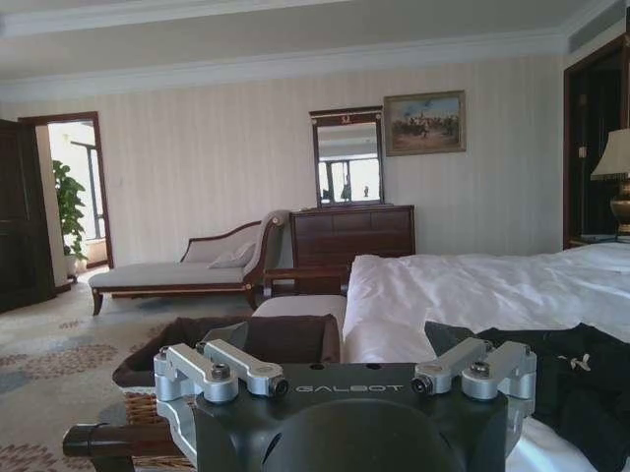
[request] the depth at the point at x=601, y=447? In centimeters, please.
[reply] Approximately 47.8 cm.
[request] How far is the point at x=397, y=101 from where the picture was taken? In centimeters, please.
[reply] Somewhere near 382.1 cm.
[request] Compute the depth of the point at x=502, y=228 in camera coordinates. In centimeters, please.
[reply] About 387.4 cm.
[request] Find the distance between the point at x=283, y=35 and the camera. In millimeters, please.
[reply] The depth is 3444 mm.
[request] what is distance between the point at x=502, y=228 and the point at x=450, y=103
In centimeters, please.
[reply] Looks like 134.7 cm.
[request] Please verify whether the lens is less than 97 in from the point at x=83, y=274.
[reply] no
